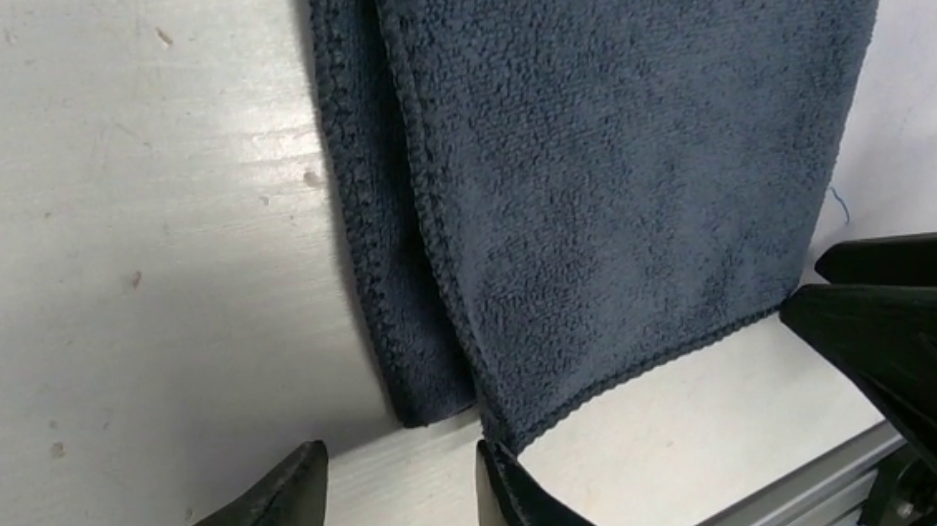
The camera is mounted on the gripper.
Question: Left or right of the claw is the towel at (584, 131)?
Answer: right

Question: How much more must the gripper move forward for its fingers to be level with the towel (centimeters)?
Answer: 4.4 centimeters

